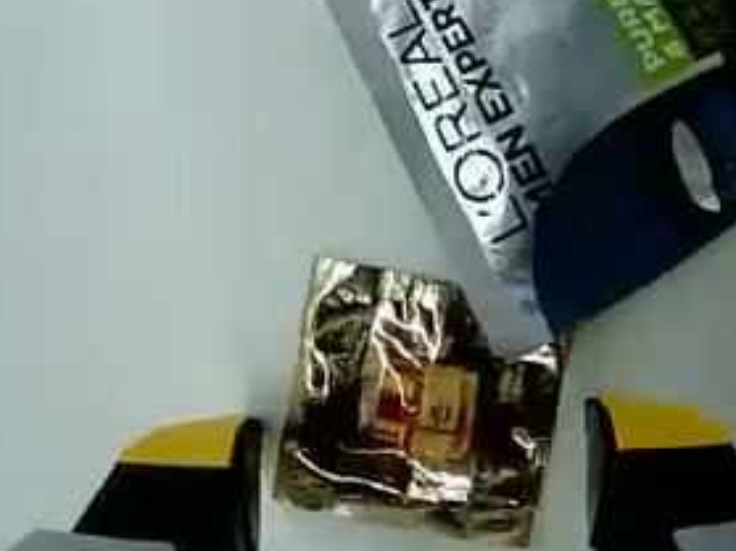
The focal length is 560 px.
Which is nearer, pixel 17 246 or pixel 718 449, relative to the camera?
pixel 718 449

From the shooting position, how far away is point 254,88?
0.443 feet

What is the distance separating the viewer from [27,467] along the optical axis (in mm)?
142

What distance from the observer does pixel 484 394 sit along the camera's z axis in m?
0.129

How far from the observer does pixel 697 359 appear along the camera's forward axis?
0.124 m

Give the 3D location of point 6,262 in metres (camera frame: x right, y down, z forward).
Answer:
(-0.108, 0.002, 0.143)

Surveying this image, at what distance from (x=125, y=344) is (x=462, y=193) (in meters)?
0.095

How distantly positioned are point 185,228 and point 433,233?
0.062 m

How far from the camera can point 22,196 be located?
0.142m

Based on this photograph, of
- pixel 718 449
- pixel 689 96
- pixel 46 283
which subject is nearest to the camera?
pixel 718 449

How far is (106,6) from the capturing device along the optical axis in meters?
0.140

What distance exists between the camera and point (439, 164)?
0.129m

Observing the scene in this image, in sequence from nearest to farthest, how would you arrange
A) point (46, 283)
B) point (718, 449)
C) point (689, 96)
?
1. point (718, 449)
2. point (689, 96)
3. point (46, 283)

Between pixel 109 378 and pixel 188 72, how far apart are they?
8.5cm

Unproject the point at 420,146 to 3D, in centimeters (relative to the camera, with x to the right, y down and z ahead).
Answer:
(1.2, -3.1, 13.0)

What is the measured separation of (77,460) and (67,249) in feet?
0.199

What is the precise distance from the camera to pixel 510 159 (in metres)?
0.126

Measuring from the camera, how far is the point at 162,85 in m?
0.137

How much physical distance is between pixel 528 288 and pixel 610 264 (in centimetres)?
2.1

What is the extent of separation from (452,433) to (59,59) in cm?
15.1

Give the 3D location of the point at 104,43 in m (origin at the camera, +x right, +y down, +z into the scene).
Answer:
(-0.079, -0.063, 0.140)

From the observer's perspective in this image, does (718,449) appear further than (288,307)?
No

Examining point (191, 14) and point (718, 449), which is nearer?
point (718, 449)
